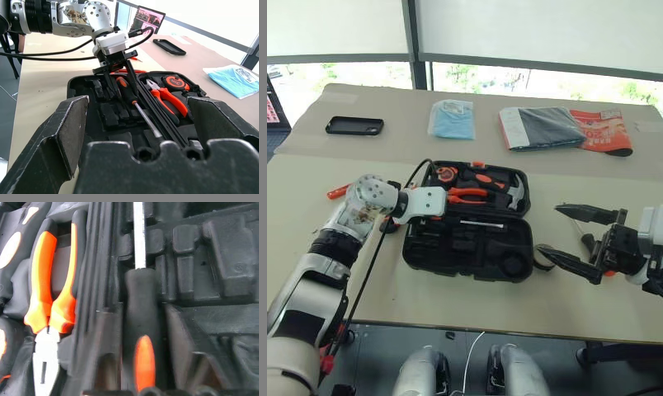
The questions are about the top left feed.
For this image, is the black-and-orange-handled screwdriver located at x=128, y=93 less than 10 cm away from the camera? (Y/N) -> N.
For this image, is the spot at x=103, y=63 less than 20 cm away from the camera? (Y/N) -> N.
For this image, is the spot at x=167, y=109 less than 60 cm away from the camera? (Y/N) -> Y.
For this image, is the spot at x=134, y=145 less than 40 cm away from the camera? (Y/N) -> Y.
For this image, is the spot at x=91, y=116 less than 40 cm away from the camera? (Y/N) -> Y.
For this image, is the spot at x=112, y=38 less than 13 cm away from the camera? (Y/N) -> N.
